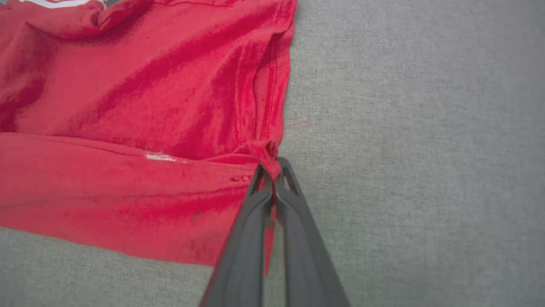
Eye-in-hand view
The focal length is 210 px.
In terms of distance to the camera, which is greater: the point at 77,173 or the point at 62,62?
The point at 62,62.
Please compute the straight-line distance between the point at 164,247 and the point at 177,120. Roughly is fine.
About 9 cm.
Is the point at 281,128 nearer than 7 cm to the camera or not? True or false?
False.
dist the point at 77,173 to the point at 464,24? Roughly is fine.
About 37 cm.
Hey, which is nearer the camera, the point at 177,120 or the point at 464,24?
The point at 177,120.
Work out how far the point at 102,276 is from the point at 281,128. Roughly is fine.
About 16 cm.
